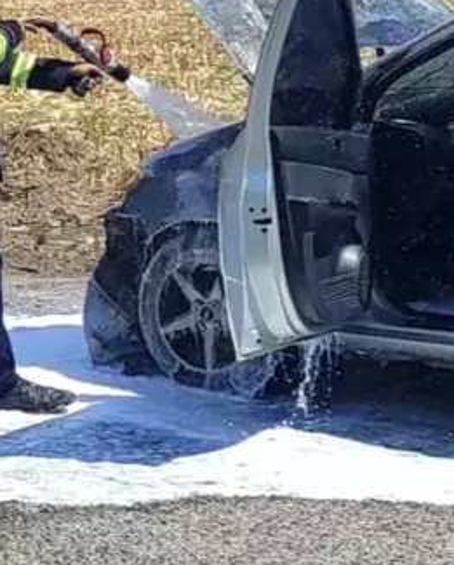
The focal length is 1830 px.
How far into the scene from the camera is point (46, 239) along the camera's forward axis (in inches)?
389

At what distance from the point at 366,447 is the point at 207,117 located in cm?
183

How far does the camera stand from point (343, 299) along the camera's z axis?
6190 mm

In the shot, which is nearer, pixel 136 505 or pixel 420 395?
pixel 136 505

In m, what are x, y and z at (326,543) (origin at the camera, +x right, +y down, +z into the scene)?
(0.27, 0.71, 5.04)

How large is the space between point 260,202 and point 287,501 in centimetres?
102

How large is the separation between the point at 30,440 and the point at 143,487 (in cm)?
70

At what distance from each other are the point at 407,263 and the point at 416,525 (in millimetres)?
1491

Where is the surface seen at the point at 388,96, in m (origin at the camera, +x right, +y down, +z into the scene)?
(0.58, -0.67, 6.54)

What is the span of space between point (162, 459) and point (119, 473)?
19 cm

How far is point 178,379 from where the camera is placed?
6762 mm

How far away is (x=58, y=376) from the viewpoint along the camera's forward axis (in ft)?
23.2

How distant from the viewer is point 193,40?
72.8ft

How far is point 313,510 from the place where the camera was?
5.33 meters

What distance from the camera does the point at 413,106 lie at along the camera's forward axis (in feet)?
21.6

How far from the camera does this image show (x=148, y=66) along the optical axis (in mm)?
18939

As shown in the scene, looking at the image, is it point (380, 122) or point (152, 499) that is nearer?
point (152, 499)

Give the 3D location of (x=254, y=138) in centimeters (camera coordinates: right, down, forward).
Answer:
(9, -47, 589)

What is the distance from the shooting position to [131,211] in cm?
692

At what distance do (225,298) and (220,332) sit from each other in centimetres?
70

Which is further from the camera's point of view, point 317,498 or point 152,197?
point 152,197
